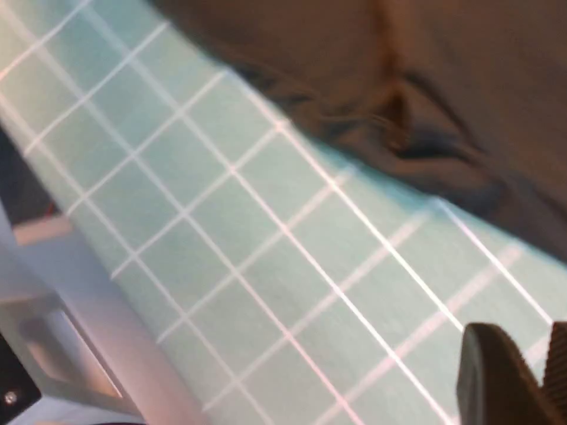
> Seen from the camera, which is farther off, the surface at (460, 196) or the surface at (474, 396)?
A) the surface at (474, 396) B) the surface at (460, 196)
B)
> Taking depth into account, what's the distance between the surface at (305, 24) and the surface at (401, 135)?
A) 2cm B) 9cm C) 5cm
B)
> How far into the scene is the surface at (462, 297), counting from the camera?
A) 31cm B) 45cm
A)
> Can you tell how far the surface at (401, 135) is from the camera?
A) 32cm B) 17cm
A)
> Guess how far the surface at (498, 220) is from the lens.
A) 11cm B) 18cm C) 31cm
C)
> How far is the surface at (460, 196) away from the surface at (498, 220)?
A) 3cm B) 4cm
A)
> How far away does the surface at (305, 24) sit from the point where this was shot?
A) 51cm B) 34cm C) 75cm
B)
